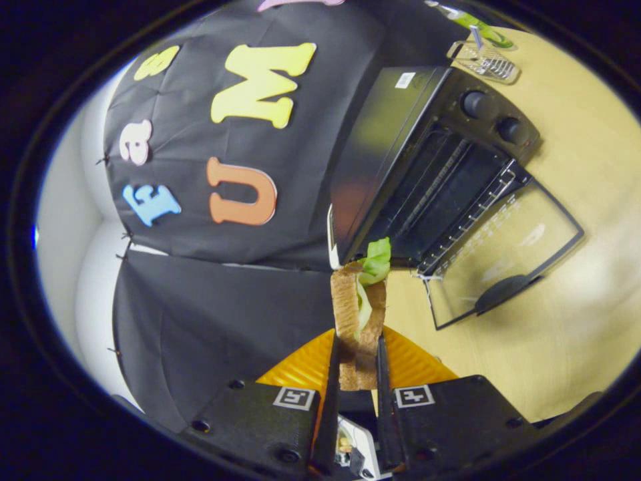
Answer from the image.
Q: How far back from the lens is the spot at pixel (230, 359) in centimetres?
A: It's 77.0 cm away.
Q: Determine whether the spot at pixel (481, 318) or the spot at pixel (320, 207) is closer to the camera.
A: That's the spot at pixel (481, 318).
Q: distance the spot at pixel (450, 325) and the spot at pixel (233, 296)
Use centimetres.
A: 89.4 cm
